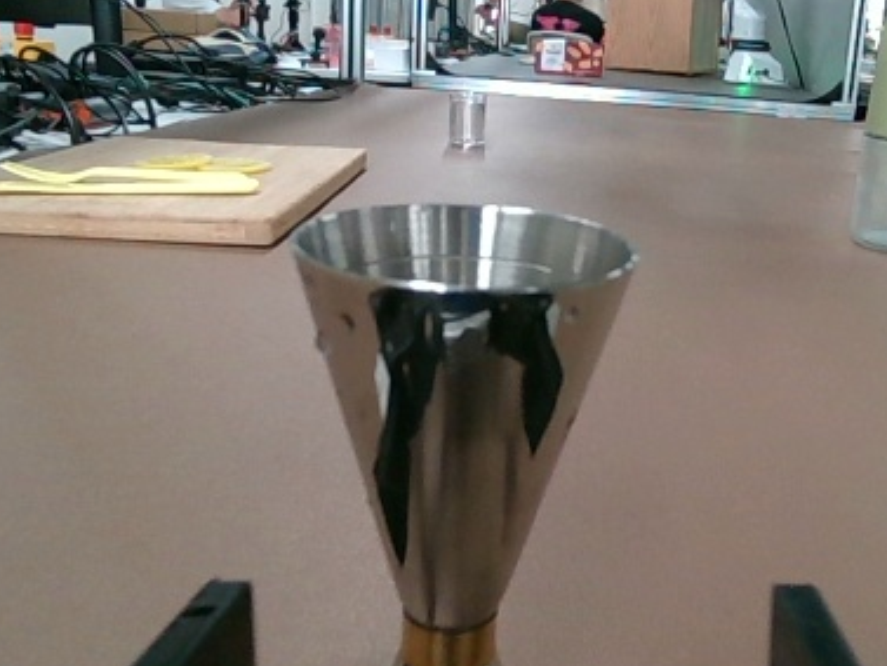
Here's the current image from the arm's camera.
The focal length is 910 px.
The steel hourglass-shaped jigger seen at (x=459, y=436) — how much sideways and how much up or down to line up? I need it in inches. 0.2 left, 1.6 up
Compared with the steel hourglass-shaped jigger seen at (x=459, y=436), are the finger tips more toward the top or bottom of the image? bottom
